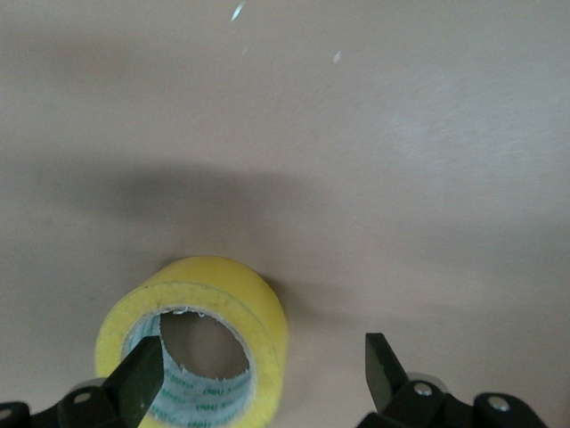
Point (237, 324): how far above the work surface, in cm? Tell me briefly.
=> Point (237, 324) is 4.5 cm above the work surface.
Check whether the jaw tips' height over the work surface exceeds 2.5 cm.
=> Yes.
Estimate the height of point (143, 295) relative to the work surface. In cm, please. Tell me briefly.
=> Measured up from the work surface, point (143, 295) is at 4.5 cm.
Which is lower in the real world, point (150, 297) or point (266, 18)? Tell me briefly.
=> Of point (150, 297) and point (266, 18), point (266, 18) is lower.
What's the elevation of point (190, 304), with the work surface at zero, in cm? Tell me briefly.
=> Point (190, 304) is 4.5 cm above the work surface.
